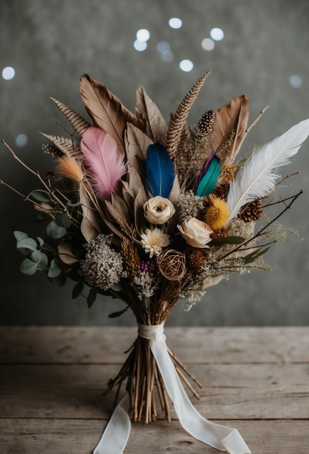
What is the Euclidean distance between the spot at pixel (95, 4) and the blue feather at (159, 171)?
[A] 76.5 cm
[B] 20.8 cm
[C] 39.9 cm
C

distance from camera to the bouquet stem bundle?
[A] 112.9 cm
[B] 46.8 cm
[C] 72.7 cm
C

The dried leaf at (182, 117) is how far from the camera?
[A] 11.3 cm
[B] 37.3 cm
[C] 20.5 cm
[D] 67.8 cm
D

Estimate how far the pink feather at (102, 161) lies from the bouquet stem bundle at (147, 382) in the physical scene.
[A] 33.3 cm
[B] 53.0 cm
A

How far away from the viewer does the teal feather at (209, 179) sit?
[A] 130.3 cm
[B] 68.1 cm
B

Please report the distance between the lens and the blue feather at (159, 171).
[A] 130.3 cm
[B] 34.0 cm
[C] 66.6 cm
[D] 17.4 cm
C

